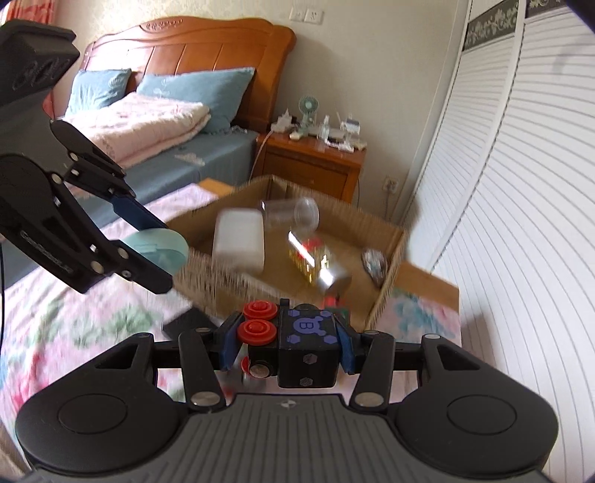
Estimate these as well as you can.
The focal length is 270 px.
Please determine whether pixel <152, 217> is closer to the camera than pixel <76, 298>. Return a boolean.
True
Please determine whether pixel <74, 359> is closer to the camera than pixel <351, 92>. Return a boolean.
True
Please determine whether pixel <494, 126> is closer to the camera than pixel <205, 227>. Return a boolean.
False
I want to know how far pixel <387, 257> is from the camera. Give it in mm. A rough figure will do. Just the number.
424
